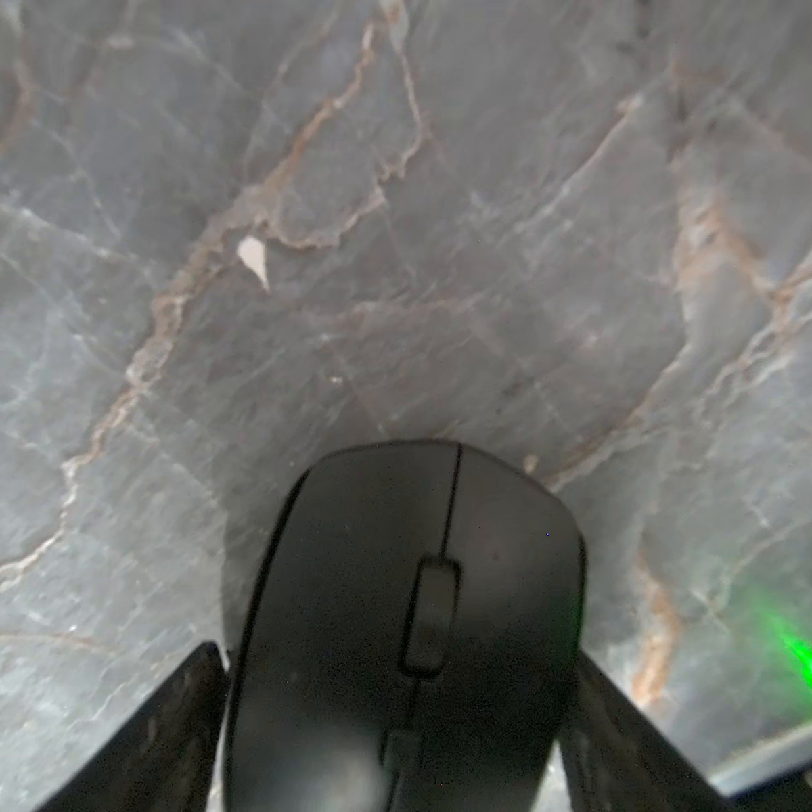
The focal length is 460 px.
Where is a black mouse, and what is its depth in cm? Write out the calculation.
Position in the image: (404, 597)
Edges: (247, 618), (578, 648)
Apparent size = sqrt((578 - 247)^2 + (648 - 618)^2) = 332 px
Physical size ≈ 5.7 cm
Distance from the camera = focal length * physical size / apparent size = 460 * 5.7 / 332 = 7.9 cm
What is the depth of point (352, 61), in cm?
6.7
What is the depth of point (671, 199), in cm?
7.3
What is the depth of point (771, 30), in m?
0.07
